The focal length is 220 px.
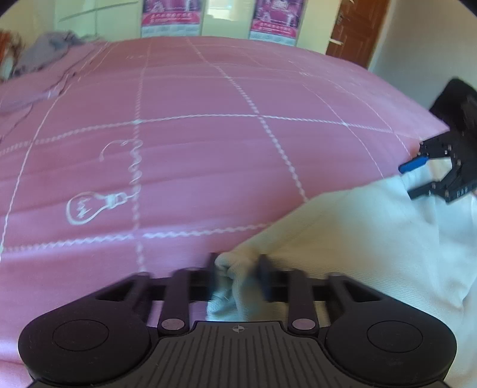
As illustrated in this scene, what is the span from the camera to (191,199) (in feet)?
0.550

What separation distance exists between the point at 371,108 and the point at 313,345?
452 mm

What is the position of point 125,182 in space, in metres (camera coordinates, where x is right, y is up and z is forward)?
(-0.092, 0.021, 0.169)

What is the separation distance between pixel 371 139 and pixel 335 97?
12.7 cm

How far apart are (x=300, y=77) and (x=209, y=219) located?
376 millimetres

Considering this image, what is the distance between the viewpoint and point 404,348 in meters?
0.041

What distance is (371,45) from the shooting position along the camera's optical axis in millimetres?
1847

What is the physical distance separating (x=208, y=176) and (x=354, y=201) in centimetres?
12.5

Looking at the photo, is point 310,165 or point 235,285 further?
point 310,165

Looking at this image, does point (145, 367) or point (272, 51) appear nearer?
point (145, 367)

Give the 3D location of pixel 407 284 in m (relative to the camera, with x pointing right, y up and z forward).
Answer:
(0.125, -0.056, 0.124)

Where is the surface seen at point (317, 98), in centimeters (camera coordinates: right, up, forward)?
(13.3, 18.2, 32.4)

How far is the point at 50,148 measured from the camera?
0.592 feet

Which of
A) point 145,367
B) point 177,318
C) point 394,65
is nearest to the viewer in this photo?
point 145,367

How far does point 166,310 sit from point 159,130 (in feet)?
0.632

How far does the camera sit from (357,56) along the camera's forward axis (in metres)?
1.952

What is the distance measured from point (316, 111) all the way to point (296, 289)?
11.17 inches

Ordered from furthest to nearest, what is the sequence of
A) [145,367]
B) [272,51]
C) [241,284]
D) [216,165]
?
[272,51], [216,165], [241,284], [145,367]

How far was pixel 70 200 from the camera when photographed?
14.9 cm

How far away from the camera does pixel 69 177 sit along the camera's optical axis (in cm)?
16.3

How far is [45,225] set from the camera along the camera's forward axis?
13.1cm

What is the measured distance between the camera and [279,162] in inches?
8.20

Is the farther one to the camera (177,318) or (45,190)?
(45,190)
